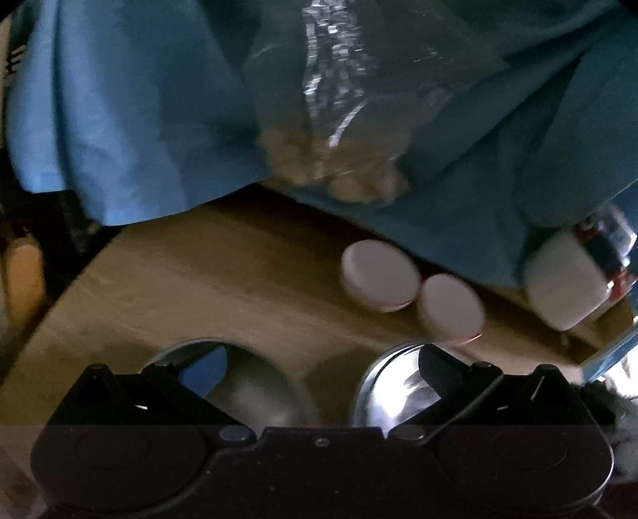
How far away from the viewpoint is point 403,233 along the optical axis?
30.2 cm

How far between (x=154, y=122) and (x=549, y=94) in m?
0.411

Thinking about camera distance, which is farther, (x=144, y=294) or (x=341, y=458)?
(x=144, y=294)

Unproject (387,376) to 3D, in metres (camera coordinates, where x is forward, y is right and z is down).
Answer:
(0.237, 0.056, 0.089)

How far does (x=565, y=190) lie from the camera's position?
226 millimetres

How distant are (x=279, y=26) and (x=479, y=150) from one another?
252 mm

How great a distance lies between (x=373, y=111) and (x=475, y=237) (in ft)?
0.588

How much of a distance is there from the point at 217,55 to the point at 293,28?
0.278 feet

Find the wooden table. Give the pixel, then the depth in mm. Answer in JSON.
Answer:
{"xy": [199, 272], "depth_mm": 287}

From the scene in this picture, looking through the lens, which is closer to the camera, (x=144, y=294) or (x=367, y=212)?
(x=144, y=294)

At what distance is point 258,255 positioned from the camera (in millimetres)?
323

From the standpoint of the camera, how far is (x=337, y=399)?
0.243m

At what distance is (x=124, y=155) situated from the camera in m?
0.218

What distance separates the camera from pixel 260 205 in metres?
0.373

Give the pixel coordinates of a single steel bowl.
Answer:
(255, 383)

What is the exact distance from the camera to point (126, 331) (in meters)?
0.223

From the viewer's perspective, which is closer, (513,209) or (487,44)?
(487,44)

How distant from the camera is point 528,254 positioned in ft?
1.006

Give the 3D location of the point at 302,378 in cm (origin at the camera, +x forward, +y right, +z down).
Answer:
(24.8, -1.5, 9.3)
